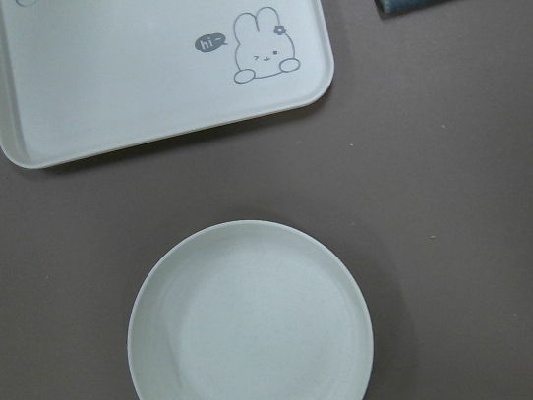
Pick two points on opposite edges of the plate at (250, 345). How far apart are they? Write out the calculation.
True size ≈ 19.7 cm
Edges: (128, 342), (372, 342)
Size in the image = 372 − 128 = 244 px
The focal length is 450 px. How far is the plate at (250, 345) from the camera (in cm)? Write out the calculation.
Depth = focal length × true size ÷ size in the image = 450 × 19.7 ÷ 244 = 36.3 cm
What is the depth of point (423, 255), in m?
0.380
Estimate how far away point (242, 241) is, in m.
0.379
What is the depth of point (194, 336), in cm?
38.3
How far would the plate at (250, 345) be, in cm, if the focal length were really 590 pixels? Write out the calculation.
Depth = focal length × true size ÷ size in the image = 590 × 19.7 ÷ 244 = 47.6 cm
